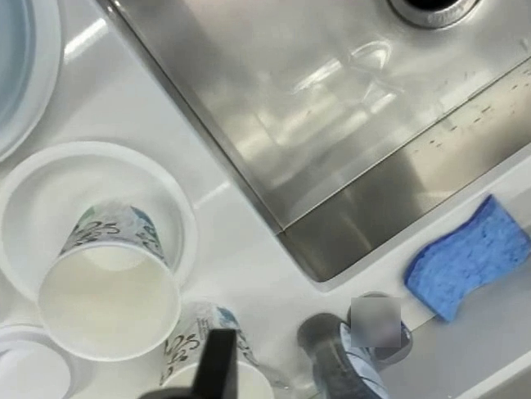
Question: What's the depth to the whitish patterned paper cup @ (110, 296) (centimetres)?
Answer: about 43.8 cm

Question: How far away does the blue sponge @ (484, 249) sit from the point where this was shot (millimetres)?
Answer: about 542 mm

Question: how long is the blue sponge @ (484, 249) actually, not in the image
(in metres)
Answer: about 0.108 m

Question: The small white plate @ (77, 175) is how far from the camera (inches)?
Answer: about 17.8 in

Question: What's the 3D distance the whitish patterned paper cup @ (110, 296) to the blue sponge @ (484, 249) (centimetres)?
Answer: about 32.8 cm

